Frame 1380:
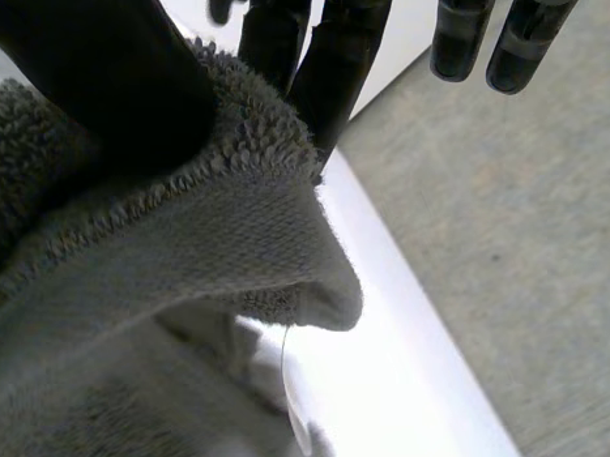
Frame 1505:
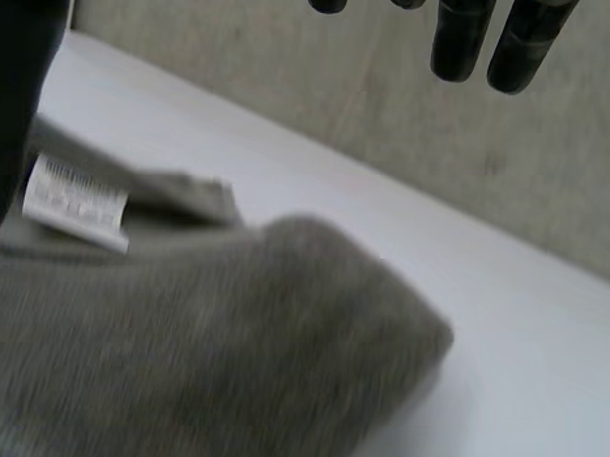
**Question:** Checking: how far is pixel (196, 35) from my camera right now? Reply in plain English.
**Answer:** The depth is 32.3 inches.

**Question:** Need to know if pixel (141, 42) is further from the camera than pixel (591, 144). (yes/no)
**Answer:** yes

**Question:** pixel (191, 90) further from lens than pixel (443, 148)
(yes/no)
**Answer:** yes

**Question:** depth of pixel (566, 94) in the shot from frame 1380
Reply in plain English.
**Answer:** Roughly 26.1 inches from the viewpoint.

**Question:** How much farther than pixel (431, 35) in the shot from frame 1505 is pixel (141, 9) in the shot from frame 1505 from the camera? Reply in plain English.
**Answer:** Depth difference is 8.7 inches.

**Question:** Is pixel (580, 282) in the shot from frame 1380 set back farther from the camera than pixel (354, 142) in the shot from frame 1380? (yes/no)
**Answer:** no

